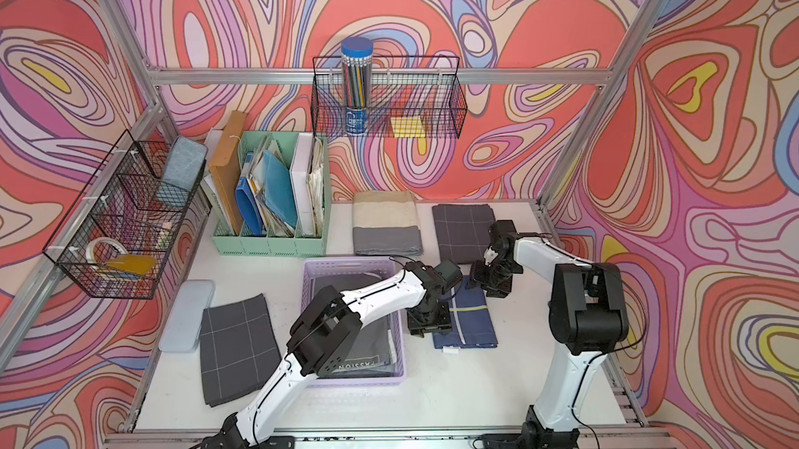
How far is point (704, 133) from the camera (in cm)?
68.4
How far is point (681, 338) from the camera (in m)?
0.74
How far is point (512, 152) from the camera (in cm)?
112.1
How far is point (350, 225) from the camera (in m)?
1.17
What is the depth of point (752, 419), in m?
0.60
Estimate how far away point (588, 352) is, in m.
0.57
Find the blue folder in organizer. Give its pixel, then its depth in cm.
(245, 198), 97.0 cm
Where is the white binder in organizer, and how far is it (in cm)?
(301, 166), 94.9 cm
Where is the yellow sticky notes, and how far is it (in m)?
(414, 125), 0.929 m
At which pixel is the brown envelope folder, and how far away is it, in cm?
(227, 163), 84.5 cm
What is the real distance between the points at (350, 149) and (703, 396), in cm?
100.6
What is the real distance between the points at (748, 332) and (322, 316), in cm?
73.2
